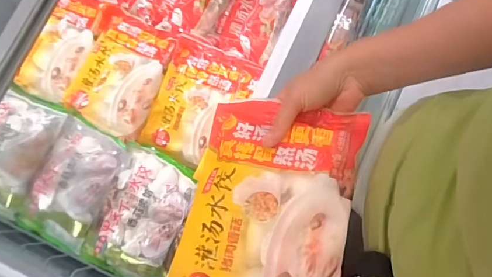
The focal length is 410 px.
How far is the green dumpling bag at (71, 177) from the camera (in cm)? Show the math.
Edge pixels: (102, 133), (48, 242)
Real span ~ 23.0 cm
Apparent span = sqrt((102 - 48)**2 + (242 - 133)**2) = 122 px
Depth = focal length * real span / apparent span = 410 * 23.0 / 122 = 77.3 cm
